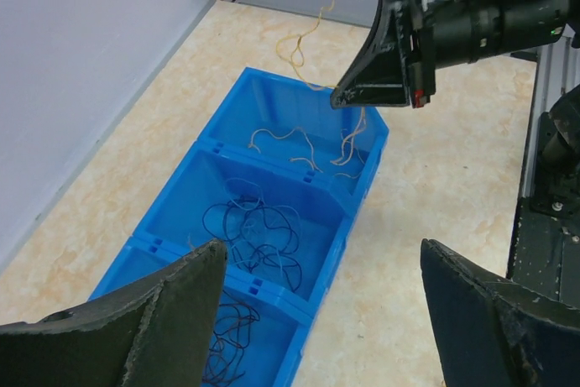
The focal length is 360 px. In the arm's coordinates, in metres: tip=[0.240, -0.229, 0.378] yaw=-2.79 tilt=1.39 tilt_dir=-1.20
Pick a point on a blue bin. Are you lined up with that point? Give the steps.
Blue bin: at (268, 365)
Going straight down, the gripper lands at: (352, 356)
Offset right in the image ≈ -0.107 m
Offset up in the image ≈ -0.011 m
Image right, in the arm's axes = (cos(yaw), sin(yaw)) = (cos(-2.79), sin(-2.79)) = (-0.939, -0.344)
Image up, in the arm's axes = (-sin(yaw), cos(yaw)) = (0.344, -0.939)
Move = offset right * image right + offset up * image up = -0.107 * (-0.939, -0.344) + (-0.011) * (0.344, -0.939) = (0.097, 0.047) m
New position = tip + move = (0.240, -0.229) + (0.097, 0.047) = (0.337, -0.182) m
Distance to move = sqrt(0.097^2 + 0.047^2) = 0.108 m
Lined up (within 0.02 m)? 0.108 >= 0.02, so no
